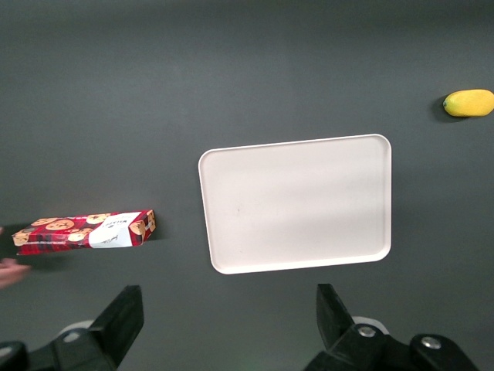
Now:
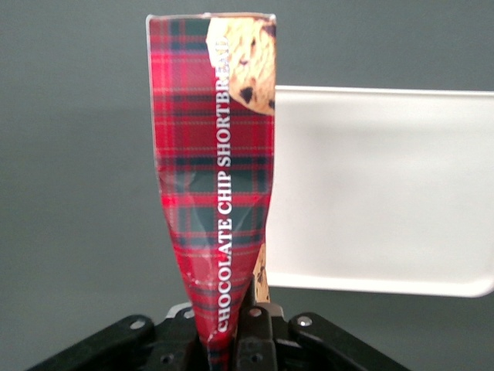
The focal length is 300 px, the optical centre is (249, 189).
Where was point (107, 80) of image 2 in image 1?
[128, 154]
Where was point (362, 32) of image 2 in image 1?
[273, 109]
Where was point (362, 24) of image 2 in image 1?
[272, 105]
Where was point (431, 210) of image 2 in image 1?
[340, 207]
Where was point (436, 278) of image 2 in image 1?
[357, 253]
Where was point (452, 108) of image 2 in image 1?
[334, 143]
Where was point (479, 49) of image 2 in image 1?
[339, 111]
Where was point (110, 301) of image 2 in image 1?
hidden
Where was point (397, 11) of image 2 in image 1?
[290, 96]
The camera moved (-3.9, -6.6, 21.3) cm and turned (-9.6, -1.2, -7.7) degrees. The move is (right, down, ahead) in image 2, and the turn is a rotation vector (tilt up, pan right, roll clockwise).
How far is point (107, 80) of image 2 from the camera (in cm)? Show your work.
Same point in image 1: (128, 154)
Lens distortion: small
With the camera's turn undone = (128, 154) rotated by (9.6, 1.2, 7.7) degrees = (140, 86)
Shift in x = 140 - 107 = 33 px
Pixels from centre = 140 - 249 = -109 px
Depth = (focal length · move right - pixels from centre · move ahead) / shift = (300 · (-3.9) - (-109) · 21.3) / 33 = (-1170 - (-2321.7)) / 33 = 1151.7 / 33 = 34.9 cm
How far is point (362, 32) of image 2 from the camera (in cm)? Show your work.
Same point in image 1: (273, 109)
Lens distortion: small
With the camera's turn undone = (273, 109) rotated by (9.6, 1.2, 7.7) degrees = (296, 57)
Shift in x = 296 - 362 = -66 px
Pixels from centre = 296 - 249 = 47 px
Depth = (focal length · move right - pixels from centre · move ahead) / shift = (300 · (-3.9) - 47 · 21.3) / (-66) = (-1170 - 1001.1) / (-66) = -2171.1 / (-66) = 32.9 cm
